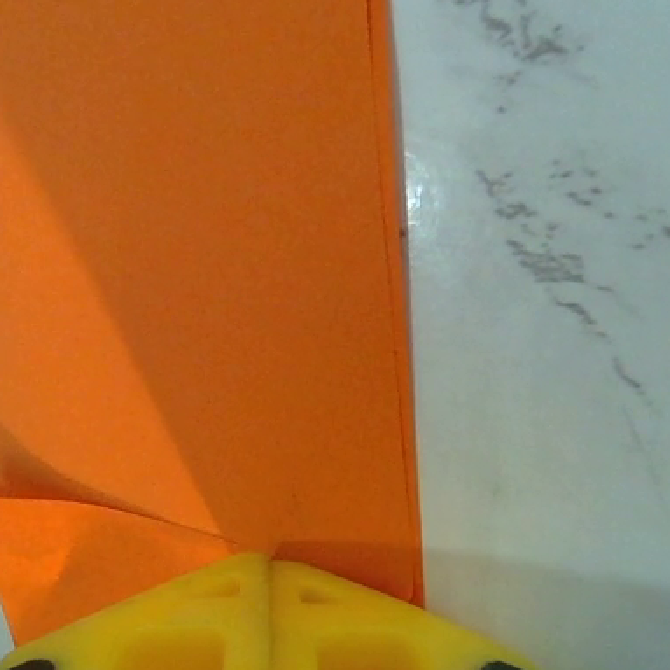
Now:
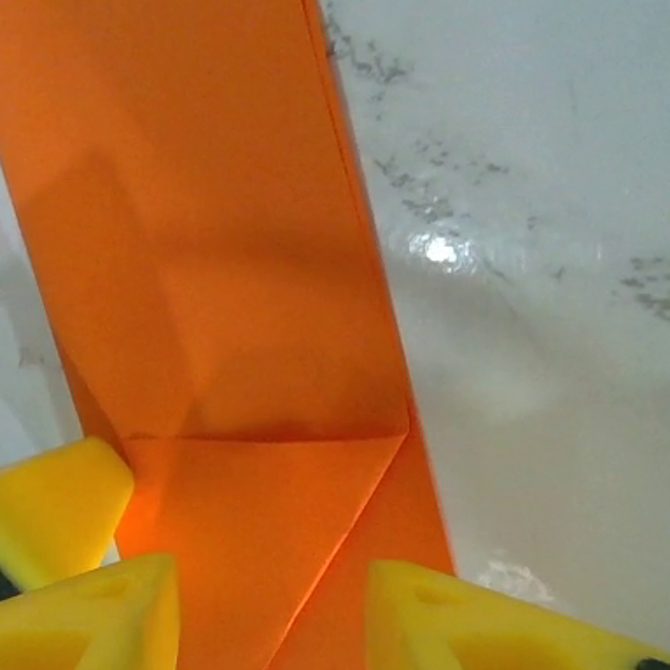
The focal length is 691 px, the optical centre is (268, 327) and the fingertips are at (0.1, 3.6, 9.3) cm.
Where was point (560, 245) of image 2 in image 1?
out of view
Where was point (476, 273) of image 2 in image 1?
[593, 373]
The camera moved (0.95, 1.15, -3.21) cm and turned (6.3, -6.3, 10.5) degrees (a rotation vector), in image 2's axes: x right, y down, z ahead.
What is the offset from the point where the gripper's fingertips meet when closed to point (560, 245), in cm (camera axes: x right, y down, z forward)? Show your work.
Match in image 1: out of view, so can't triangulate
Estimated depth ≈ 8.1 cm
Right of the camera = (x - centre x) · depth / focal length = (560 - 268) · 8.1 / 691 = 3.4 cm
Down from the camera = (y - centre y) · depth / focal length = (245 - 327) · 8.1 / 691 = -1.0 cm
Offset = (right, down, depth) - fingertips = (3.4, -1.0, 8.1) - (0.1, 3.6, 9.3) = (3.3, -4.6, -1.2) cm
Between the fingers? no
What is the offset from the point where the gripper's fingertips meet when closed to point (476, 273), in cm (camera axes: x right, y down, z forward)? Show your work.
Match in image 1: (593, 373)
Lens distortion: small
Corrected for the turn = (593, 373) rotated by (-6.3, 6.3, -10.5) degrees = (705, 383)
Shift in x = 705 - 476 = 229 px
Pixels from centre = 705 - 268 = 437 px
Depth = (focal length · move right - pixels from centre · move ahead) / shift = (691 · 0.95 - 437 · (-3.21)) / 229 = (656.45 - (-1402.77)) / 229 = 2059.22 / 229 = 9.0 cm
Right of the camera = (x - centre x) · depth / focal length = (476 - 268) · 9.0 / 691 = 2.7 cm
Down from the camera = (y - centre y) · depth / focal length = (273 - 327) · 9.0 / 691 = -0.7 cm
Offset = (right, down, depth) - fingertips = (2.7, -0.7, 9.0) - (0.1, 3.6, 9.3) = (2.6, -4.3, -0.3) cm
Between the fingers? no
